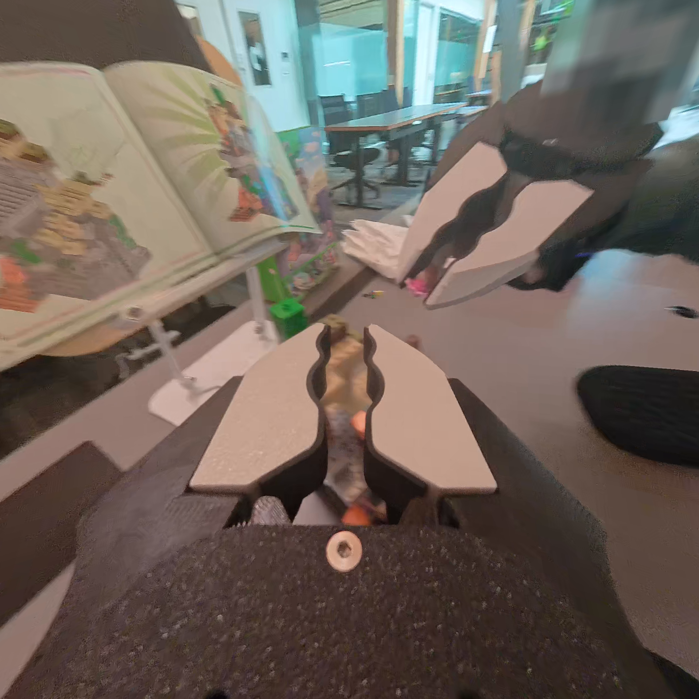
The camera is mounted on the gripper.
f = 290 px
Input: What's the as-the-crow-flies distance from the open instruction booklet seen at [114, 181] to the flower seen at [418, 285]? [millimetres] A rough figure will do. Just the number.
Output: 279
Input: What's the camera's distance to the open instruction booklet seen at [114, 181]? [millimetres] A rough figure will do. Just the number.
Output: 251
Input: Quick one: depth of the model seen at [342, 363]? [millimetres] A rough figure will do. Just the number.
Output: 198
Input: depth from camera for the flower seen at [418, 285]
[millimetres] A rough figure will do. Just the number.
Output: 155
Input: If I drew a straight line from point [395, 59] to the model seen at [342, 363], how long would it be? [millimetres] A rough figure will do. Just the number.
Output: 6073
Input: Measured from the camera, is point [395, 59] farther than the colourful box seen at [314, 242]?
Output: Yes.
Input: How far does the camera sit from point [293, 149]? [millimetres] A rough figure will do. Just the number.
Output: 485
